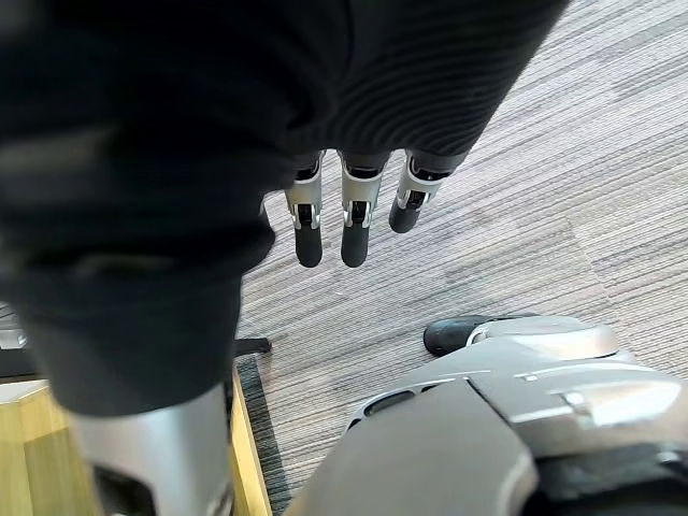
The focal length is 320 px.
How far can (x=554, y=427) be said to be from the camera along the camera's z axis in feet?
0.302

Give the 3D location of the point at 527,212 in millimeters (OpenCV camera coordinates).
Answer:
(298, -90, 501)

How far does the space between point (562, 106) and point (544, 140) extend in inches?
2.30

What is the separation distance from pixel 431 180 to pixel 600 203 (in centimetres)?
48.9

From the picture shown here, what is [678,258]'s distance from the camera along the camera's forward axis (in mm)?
431

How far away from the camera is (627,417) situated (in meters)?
0.092

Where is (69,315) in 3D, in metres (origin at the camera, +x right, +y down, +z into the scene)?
(-0.037, 0.006, 0.044)

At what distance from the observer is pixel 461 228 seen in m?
0.531

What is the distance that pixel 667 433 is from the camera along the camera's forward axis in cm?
8.4

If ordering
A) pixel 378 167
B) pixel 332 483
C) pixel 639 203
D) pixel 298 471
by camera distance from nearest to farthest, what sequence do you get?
1. pixel 332 483
2. pixel 378 167
3. pixel 639 203
4. pixel 298 471

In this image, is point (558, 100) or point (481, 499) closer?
point (481, 499)

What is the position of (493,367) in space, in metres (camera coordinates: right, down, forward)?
(0.078, 0.047, 0.158)

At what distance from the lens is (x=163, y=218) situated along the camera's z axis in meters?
0.045

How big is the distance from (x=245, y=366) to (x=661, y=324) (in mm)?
659

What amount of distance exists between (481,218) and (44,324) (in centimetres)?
56.0

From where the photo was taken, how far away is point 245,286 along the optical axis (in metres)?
0.657

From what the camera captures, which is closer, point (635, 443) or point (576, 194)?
point (635, 443)

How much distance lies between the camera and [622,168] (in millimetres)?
465

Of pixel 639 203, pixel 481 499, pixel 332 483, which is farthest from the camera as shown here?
pixel 639 203

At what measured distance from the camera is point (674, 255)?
433mm

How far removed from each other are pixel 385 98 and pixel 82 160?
5.4 centimetres

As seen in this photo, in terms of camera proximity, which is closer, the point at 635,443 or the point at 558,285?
the point at 635,443
